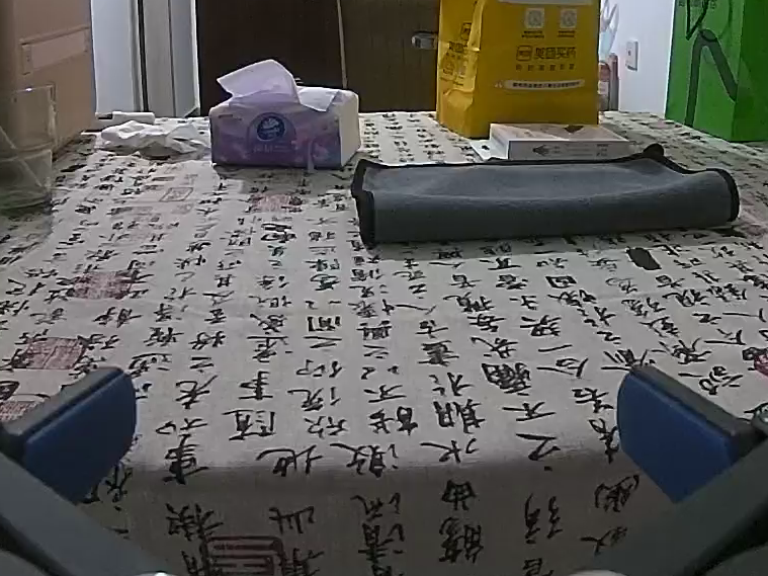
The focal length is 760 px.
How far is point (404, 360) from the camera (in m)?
0.364
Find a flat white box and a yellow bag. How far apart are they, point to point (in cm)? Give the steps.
Flat white box: at (561, 142), depth ≈ 75.6 cm
Yellow bag: at (520, 10), depth ≈ 82.6 cm
Difference across the image ≈ 15.5 cm
Depth difference = 82.6 − 75.6 = 7.0 cm
Total distance = √(difference across the image² + depth difference²) = √(15.5² + 7.0²) = 17.0 cm
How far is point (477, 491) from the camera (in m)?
0.280
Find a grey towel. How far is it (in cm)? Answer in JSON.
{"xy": [545, 202], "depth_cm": 53.2}
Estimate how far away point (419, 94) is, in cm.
158.3
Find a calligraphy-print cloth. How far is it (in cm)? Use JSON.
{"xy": [384, 324], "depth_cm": 40.2}
